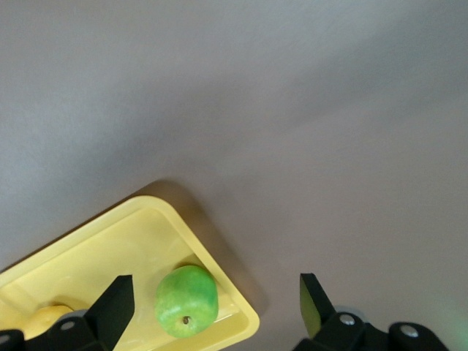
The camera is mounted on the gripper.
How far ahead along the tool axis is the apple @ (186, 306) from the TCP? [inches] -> 6.0 in more.
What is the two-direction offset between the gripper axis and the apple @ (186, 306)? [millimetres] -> The gripper should go 45 mm to the left and 110 mm down.
